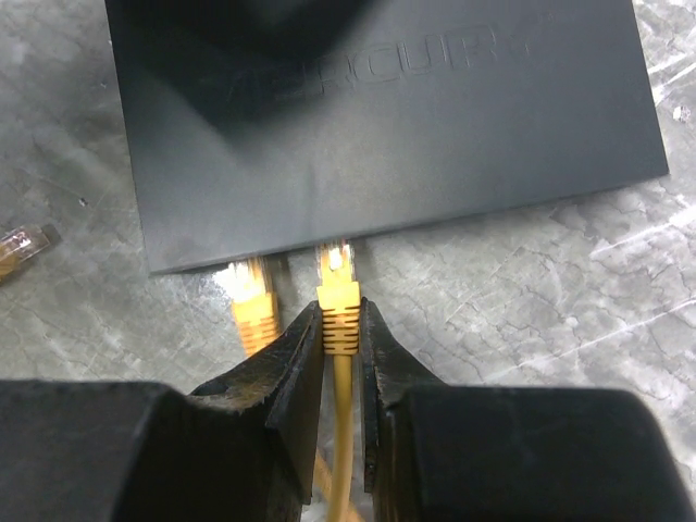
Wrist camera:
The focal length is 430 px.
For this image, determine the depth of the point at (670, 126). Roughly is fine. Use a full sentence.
The estimated depth of the point at (670, 126) from the camera is 15 centimeters.
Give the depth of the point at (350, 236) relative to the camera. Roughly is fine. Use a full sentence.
The camera sees the point at (350, 236) at a depth of 13 centimeters.
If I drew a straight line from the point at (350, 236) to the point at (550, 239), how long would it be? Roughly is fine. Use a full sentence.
The actual distance between the point at (350, 236) and the point at (550, 239) is close to 7 centimeters.
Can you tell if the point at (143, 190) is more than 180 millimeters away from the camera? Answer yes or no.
no
